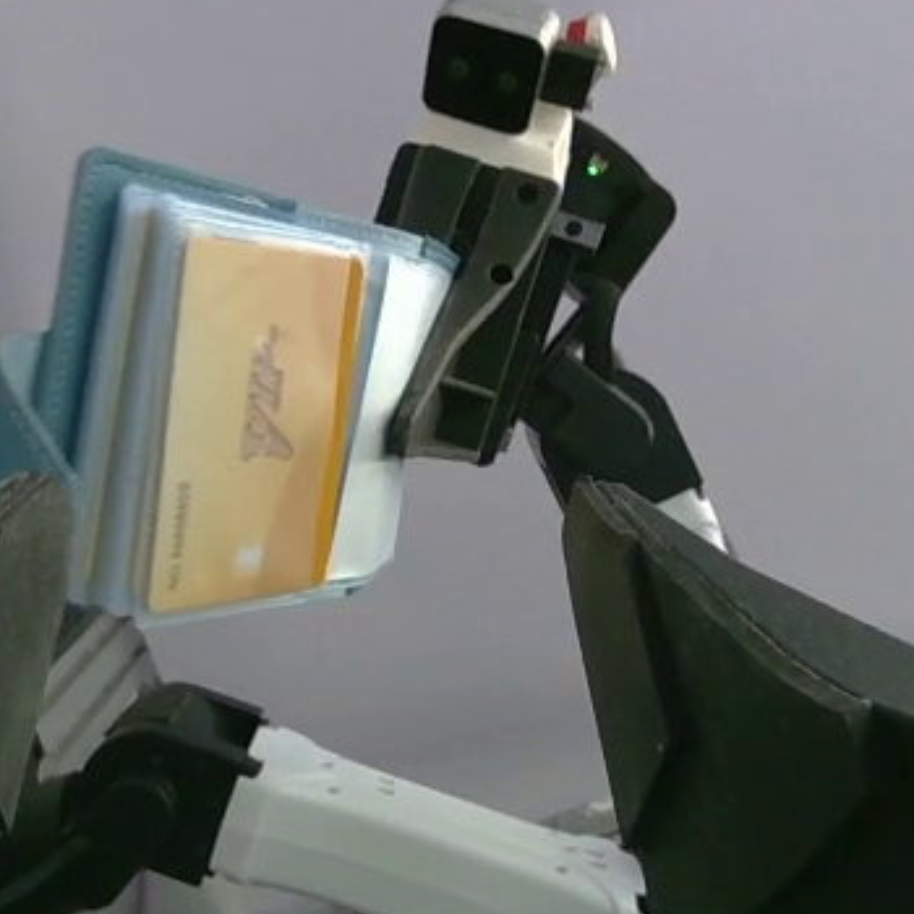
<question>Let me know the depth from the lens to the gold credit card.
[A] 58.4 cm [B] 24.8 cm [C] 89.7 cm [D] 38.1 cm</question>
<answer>[B]</answer>
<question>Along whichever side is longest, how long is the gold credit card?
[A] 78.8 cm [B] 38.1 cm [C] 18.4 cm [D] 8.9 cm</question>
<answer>[D]</answer>
